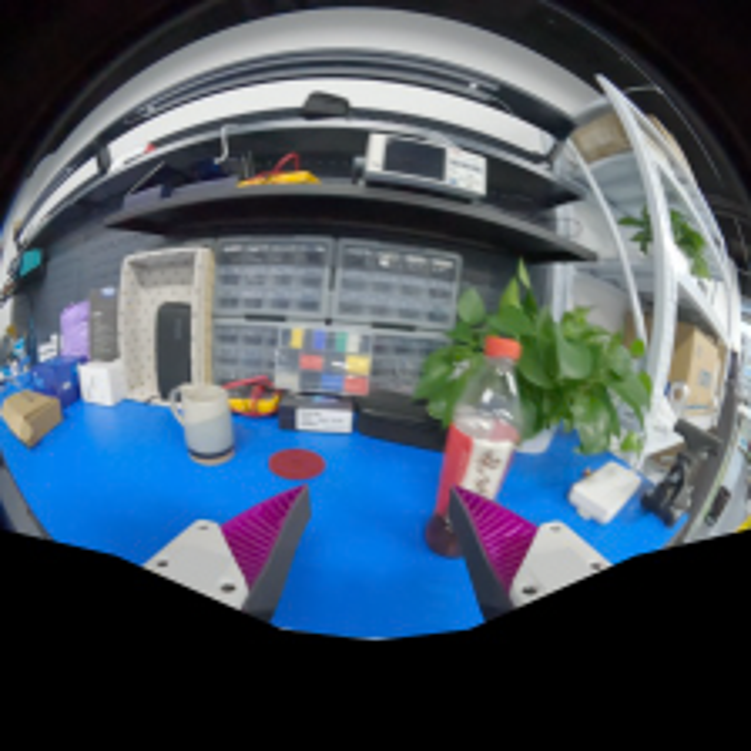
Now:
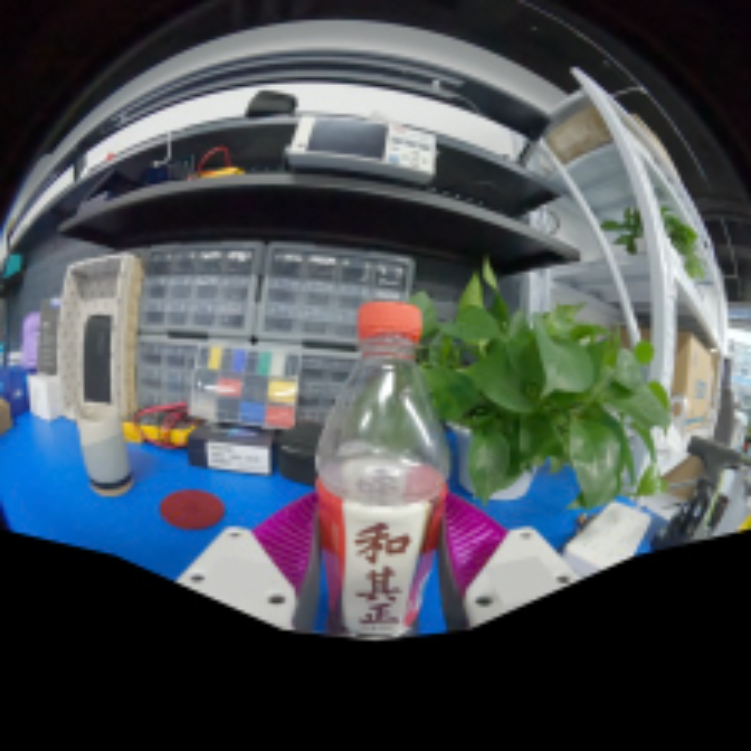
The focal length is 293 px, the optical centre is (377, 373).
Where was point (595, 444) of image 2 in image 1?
[592, 412]
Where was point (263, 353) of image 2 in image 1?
[340, 333]
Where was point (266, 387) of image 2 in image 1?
[344, 361]
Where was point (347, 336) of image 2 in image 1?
[408, 319]
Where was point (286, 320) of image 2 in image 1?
[357, 305]
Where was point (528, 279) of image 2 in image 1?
[553, 269]
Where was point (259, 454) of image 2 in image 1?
[343, 416]
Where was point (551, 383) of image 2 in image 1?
[563, 372]
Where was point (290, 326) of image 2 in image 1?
[360, 310]
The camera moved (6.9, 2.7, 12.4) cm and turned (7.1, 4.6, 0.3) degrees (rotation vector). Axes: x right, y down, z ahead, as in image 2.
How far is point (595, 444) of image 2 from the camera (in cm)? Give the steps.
Match in image 1: (592, 412)
Lens distortion: too large to triangulate
Depth ≈ 19.5 cm
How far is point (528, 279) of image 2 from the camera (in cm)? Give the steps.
Match in image 1: (553, 269)
Lens distortion: too large to triangulate
Depth ≈ 74.0 cm
